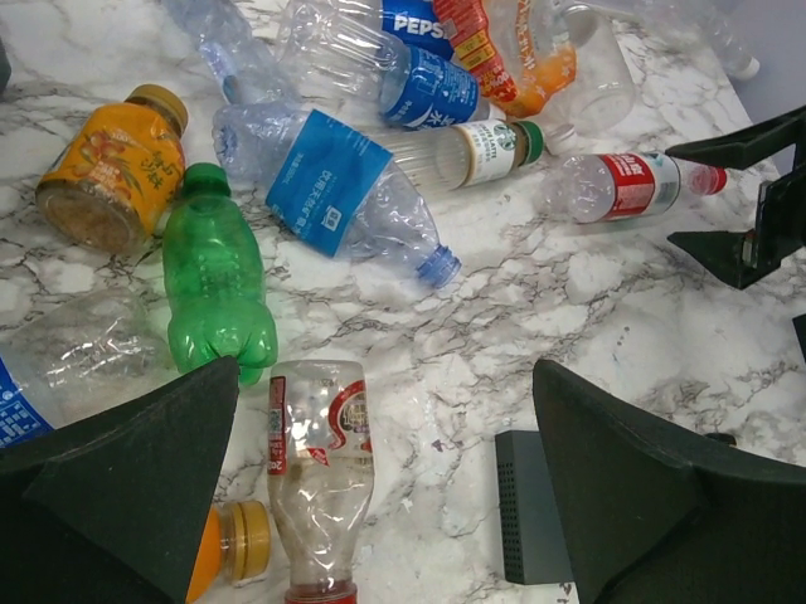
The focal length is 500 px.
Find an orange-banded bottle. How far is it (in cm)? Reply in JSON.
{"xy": [110, 185], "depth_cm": 27.9}
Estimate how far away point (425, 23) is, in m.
0.438
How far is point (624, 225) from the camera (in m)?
0.513
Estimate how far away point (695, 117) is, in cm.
64.2
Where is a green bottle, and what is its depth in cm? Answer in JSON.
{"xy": [210, 254], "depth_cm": 29.4}
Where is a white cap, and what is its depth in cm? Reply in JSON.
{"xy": [746, 74], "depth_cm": 70.0}
